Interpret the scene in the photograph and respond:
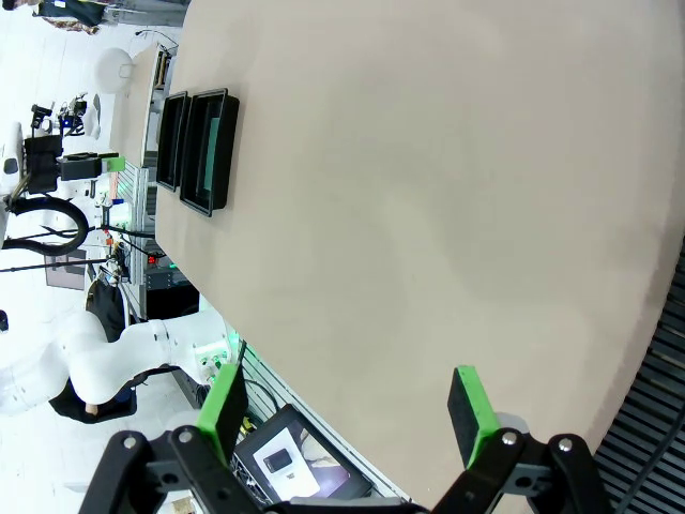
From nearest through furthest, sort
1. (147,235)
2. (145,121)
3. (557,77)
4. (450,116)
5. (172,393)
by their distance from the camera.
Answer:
1. (557,77)
2. (450,116)
3. (145,121)
4. (147,235)
5. (172,393)

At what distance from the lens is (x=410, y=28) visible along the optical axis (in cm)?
28.3

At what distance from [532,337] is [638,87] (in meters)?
0.179

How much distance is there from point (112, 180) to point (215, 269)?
6.632 ft

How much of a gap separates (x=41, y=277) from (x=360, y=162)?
305.8 cm

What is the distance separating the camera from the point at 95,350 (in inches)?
26.82

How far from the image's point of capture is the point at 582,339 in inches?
8.18

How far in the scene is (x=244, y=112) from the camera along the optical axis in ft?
1.640

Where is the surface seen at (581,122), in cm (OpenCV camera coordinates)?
(15.0, -9.0, 19.6)

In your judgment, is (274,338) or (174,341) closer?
(274,338)

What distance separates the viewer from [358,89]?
337 millimetres

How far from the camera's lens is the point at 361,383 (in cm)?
36.4

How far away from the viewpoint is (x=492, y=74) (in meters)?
0.237

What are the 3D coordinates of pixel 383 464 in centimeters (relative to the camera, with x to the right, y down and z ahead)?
(4.2, 19.8, 34.7)

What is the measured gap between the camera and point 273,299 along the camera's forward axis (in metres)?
0.472

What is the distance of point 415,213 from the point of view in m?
0.302

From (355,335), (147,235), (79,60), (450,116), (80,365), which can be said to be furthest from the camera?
(79,60)

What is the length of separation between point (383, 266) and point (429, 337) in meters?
0.075

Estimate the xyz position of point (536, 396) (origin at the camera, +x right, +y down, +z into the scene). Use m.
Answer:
(0.135, 0.091, 0.233)

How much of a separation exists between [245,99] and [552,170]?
42.8 cm

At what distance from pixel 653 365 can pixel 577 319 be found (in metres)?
0.062

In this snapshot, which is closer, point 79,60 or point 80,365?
point 80,365

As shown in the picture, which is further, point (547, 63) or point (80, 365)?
point (80, 365)
